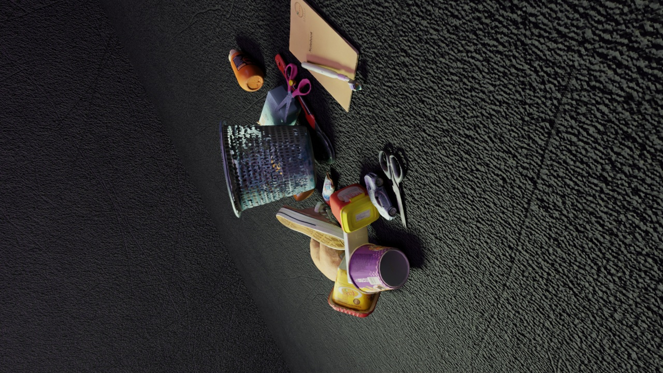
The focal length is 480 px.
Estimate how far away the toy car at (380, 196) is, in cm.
94.3
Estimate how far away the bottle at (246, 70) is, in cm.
122.0
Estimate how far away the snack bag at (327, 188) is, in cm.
115.1
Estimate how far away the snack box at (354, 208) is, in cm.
100.4
